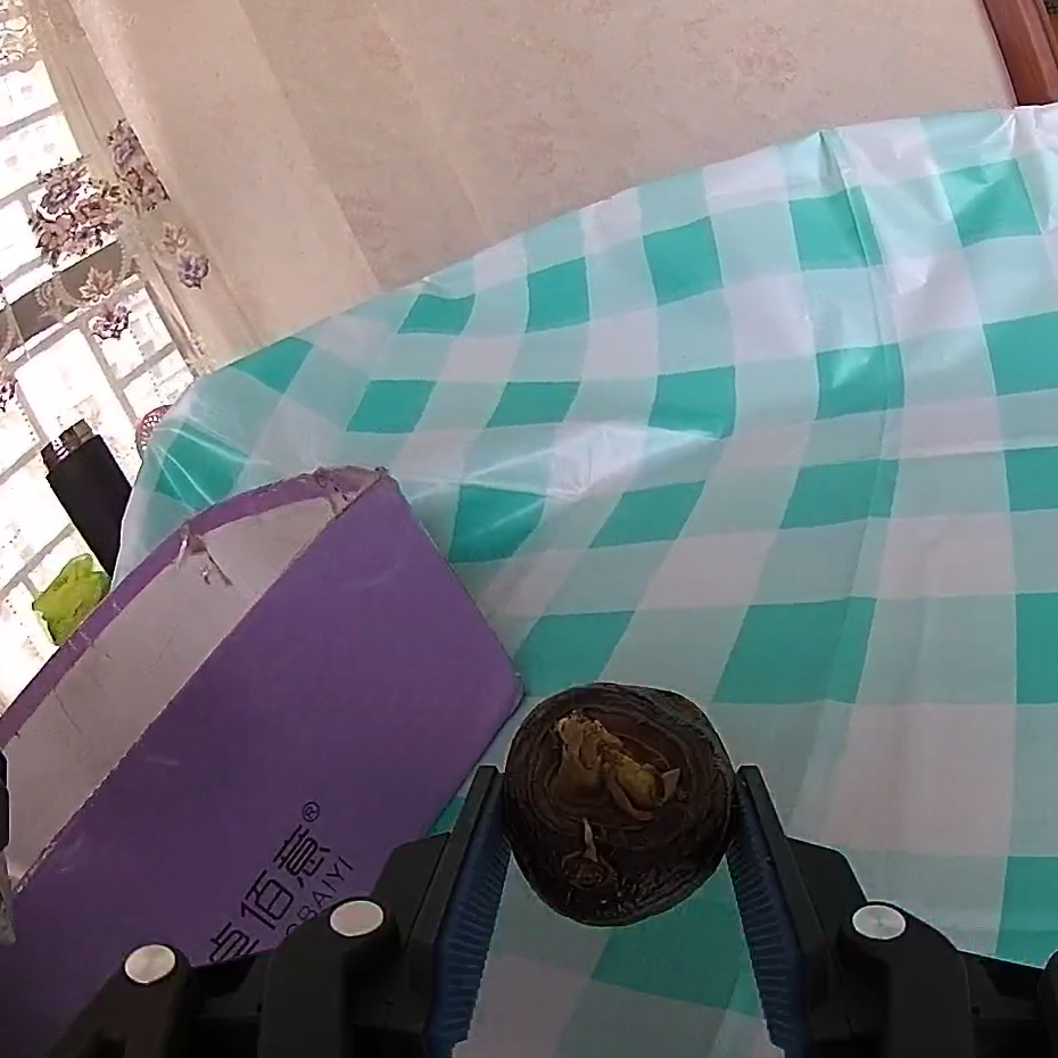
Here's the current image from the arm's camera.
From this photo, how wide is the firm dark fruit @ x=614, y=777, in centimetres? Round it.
4
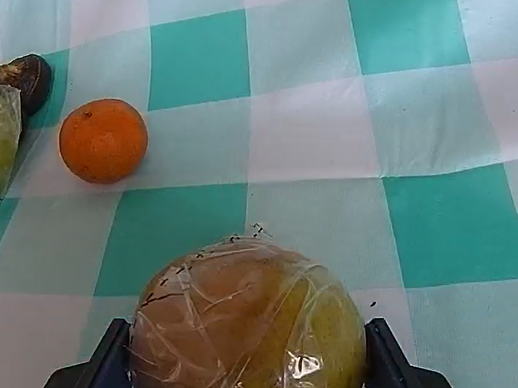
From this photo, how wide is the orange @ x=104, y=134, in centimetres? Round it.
4
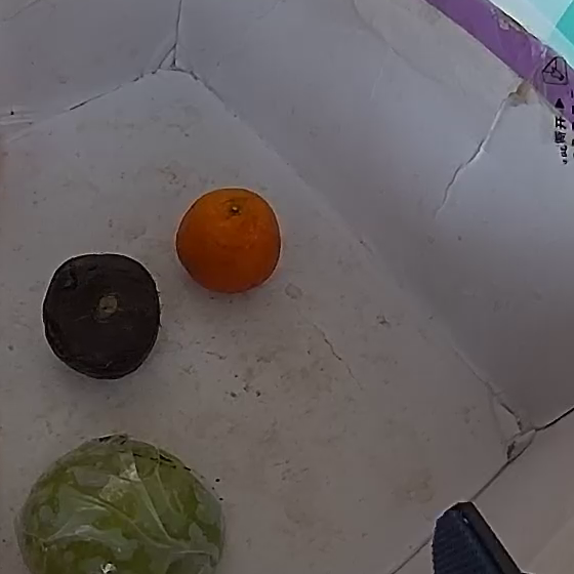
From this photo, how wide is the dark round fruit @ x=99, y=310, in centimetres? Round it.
4
